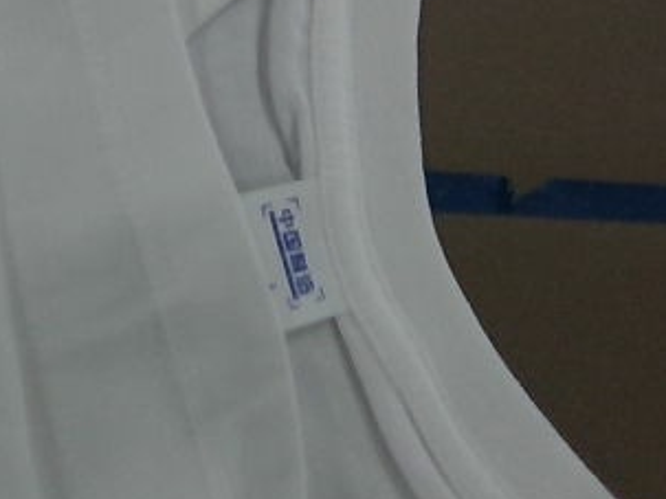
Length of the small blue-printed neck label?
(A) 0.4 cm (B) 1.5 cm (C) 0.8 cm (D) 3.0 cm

D

